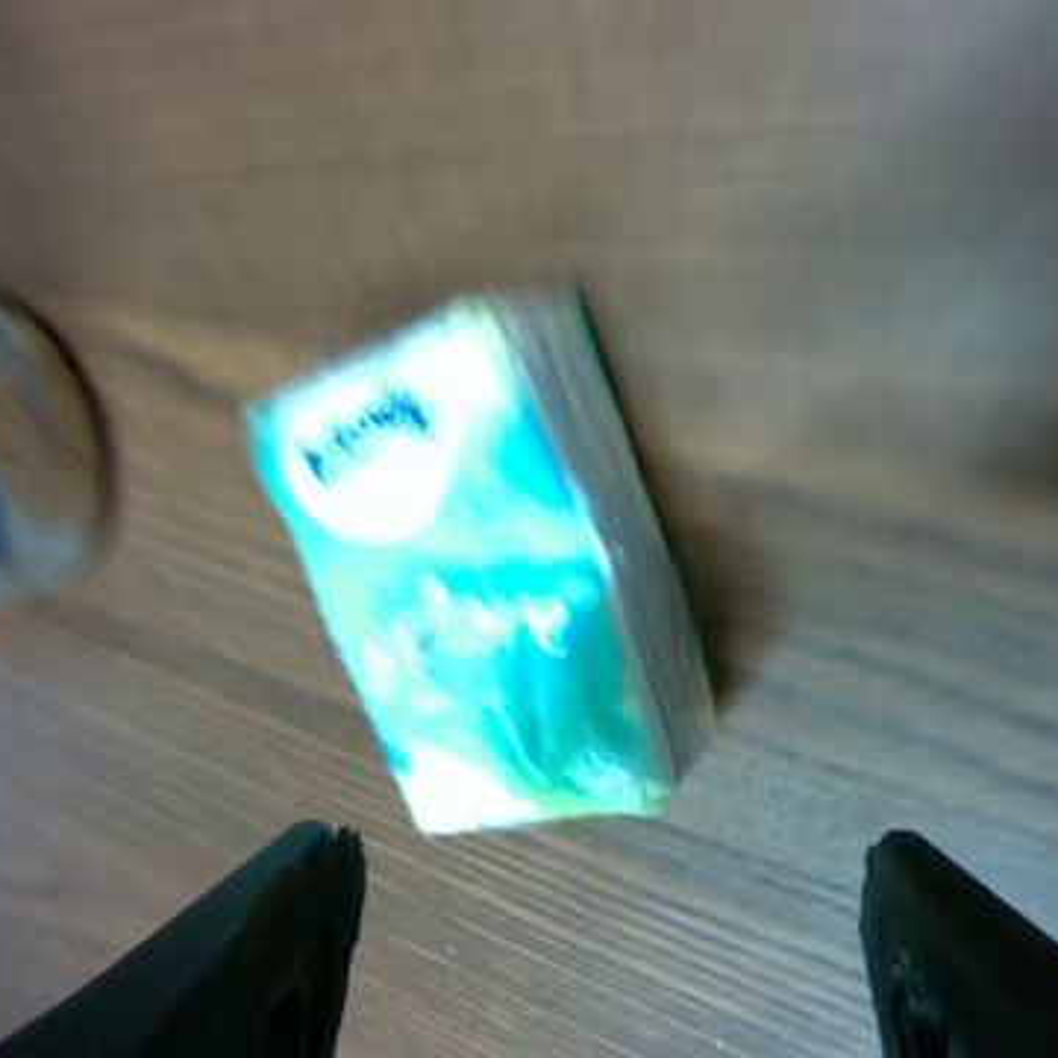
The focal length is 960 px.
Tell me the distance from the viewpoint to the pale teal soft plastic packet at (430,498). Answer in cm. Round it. It's about 13 centimetres away.
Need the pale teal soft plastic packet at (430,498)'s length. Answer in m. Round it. Around 0.07 metres long.
